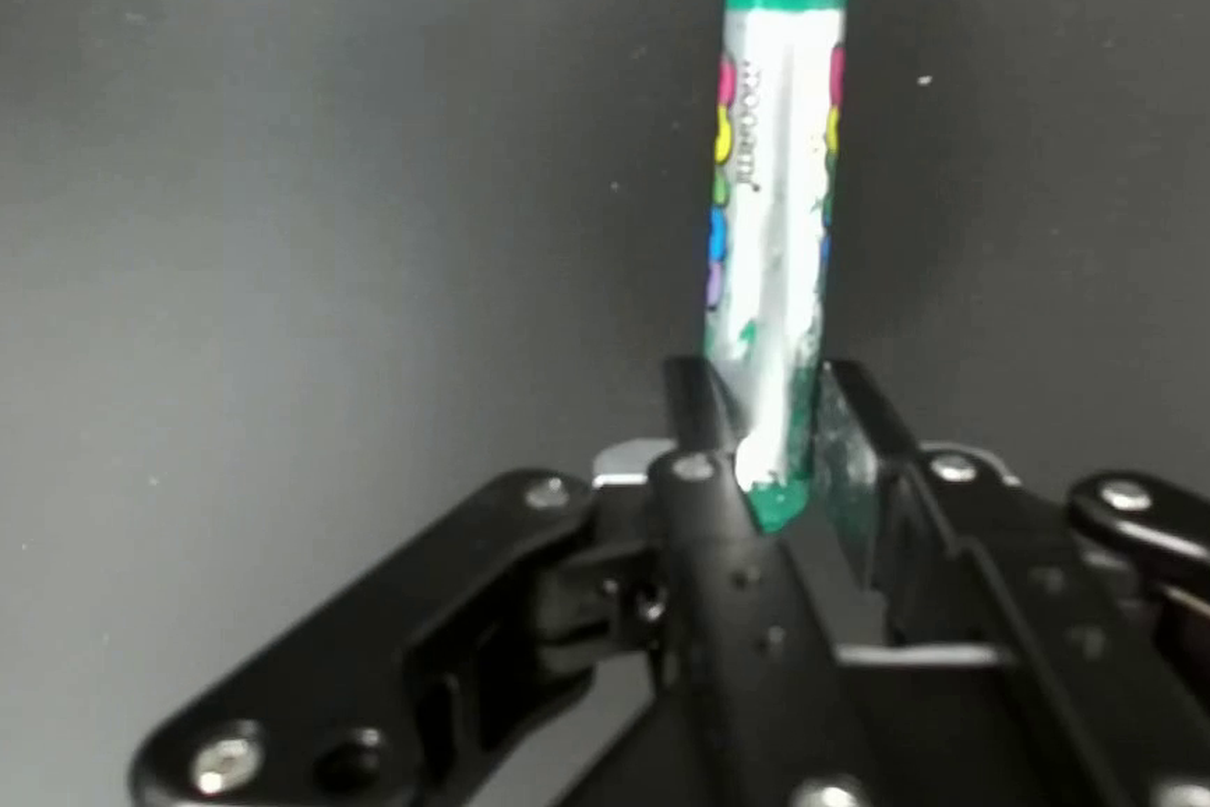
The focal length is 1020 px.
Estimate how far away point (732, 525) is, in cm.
11.1
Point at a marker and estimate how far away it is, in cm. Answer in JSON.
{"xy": [783, 124], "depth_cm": 15.0}
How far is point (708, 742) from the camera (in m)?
0.080
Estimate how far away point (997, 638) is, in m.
0.094
